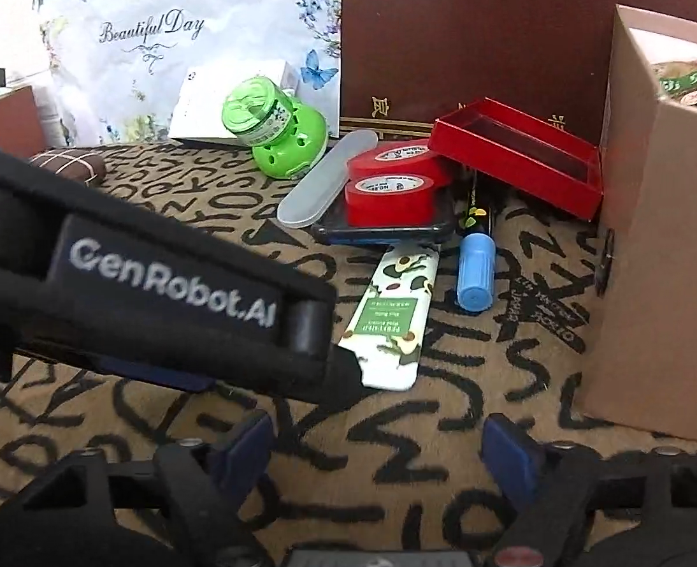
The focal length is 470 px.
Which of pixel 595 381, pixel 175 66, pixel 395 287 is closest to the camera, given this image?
pixel 595 381

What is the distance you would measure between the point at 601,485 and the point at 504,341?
0.118 m

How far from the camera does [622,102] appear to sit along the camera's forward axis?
0.171m

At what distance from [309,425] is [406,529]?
0.179 ft

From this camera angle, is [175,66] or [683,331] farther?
[175,66]

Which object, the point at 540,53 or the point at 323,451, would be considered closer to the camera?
the point at 323,451

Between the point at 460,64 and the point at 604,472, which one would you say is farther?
the point at 460,64

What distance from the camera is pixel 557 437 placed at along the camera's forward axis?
148 millimetres

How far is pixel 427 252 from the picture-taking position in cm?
22.6

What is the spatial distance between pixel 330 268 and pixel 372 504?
0.136 meters

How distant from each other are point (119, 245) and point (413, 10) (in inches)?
13.67

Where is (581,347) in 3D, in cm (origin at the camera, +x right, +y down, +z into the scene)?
(9.7, 2.6, 18.1)

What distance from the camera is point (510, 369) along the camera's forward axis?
6.95 inches

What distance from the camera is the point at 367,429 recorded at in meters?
0.164

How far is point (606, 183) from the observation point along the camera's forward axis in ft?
0.701

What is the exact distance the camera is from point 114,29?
449mm

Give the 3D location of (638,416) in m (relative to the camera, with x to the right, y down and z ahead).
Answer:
(0.102, 0.046, 0.141)

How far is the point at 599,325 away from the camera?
0.139 metres

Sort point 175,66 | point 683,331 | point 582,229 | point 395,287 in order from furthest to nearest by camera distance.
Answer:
point 175,66 > point 582,229 > point 395,287 > point 683,331

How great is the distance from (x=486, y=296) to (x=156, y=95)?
17.94 inches

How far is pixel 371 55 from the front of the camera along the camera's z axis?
0.367 m

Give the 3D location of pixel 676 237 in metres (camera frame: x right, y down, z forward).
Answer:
(0.082, -0.013, 0.099)

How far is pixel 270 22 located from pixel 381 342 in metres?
0.334
